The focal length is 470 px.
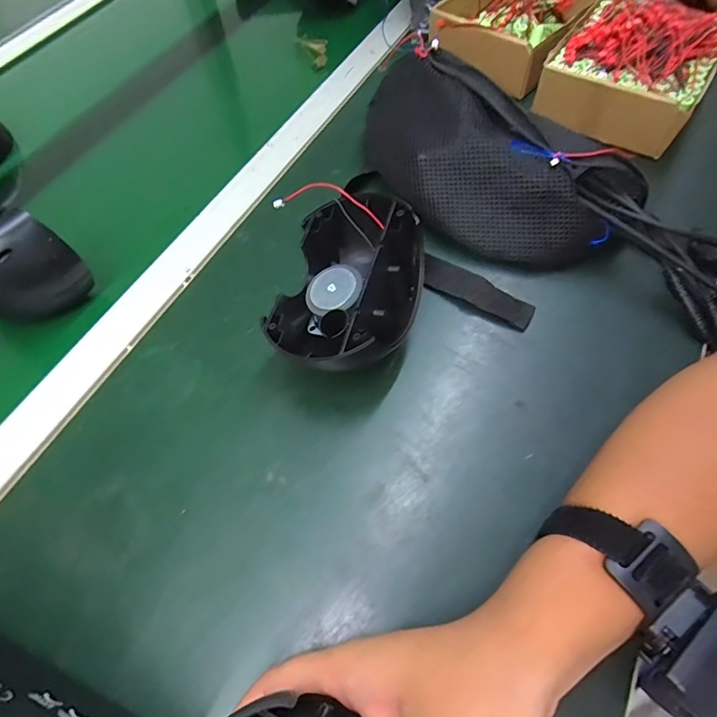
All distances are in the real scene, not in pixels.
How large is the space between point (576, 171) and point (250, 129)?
2.721ft

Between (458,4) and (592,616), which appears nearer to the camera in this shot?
(592,616)

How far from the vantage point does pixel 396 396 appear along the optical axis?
13.66 inches

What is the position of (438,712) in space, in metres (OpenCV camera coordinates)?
(0.032, 0.140, 0.186)

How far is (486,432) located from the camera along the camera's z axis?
1.095 feet

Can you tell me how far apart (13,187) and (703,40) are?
73.0 centimetres

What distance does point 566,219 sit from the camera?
0.375 m

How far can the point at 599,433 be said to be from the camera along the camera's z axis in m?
0.340

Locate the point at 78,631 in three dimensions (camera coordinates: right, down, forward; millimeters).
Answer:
(-162, 158, 272)

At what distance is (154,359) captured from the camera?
368 millimetres

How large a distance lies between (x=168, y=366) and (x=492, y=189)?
29.7cm

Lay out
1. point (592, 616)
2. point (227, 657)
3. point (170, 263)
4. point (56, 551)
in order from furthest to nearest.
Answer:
point (170, 263)
point (56, 551)
point (227, 657)
point (592, 616)

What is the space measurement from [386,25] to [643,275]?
18.91 inches

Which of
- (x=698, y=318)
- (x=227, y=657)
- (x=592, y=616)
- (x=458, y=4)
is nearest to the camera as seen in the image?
(x=592, y=616)

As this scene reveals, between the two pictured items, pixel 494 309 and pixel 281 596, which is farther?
pixel 494 309

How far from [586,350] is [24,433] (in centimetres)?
42.9

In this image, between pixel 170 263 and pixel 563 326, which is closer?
pixel 563 326

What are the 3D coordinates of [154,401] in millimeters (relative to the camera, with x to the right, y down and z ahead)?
(-151, 32, 347)

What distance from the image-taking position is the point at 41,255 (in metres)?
0.347

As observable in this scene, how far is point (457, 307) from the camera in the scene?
0.385 m

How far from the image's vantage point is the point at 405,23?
609mm

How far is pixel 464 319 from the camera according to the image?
38.0 cm

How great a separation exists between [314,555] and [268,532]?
1.30 inches
